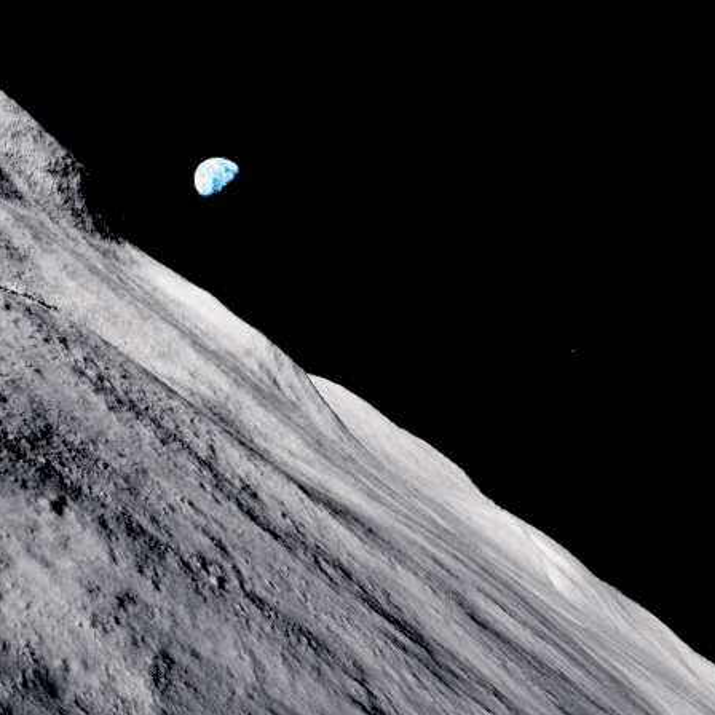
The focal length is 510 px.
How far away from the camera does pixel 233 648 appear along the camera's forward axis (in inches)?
521

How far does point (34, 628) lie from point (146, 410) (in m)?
28.6

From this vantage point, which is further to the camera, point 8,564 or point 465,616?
point 465,616

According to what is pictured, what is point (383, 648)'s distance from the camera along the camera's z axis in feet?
69.6

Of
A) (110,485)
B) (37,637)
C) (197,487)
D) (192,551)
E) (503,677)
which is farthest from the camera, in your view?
(503,677)

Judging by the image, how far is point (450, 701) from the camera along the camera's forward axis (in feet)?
66.4

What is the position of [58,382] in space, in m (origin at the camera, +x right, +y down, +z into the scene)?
(-17.12, 1.58, 28.99)

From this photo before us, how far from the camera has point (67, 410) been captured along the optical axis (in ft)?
83.2

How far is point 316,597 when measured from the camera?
22062 mm

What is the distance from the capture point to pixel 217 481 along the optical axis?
104 feet

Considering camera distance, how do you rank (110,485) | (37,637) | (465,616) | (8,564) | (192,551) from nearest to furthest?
1. (37,637)
2. (8,564)
3. (192,551)
4. (110,485)
5. (465,616)

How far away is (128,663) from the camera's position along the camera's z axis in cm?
993

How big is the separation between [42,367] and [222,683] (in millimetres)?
24685

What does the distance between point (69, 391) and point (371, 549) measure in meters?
27.5

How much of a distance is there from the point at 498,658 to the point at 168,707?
33572mm

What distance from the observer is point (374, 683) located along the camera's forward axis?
16.7 m

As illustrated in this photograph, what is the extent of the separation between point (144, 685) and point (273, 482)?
111 feet

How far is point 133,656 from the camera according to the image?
10228 millimetres

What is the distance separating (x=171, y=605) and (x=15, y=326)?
2885cm

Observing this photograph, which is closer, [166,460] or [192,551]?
[192,551]

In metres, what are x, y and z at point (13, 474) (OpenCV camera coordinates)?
(-10.32, 3.60, 15.03)

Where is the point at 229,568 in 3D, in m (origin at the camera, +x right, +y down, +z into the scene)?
(-4.83, 8.01, 18.61)

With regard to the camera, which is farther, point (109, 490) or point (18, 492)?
point (109, 490)
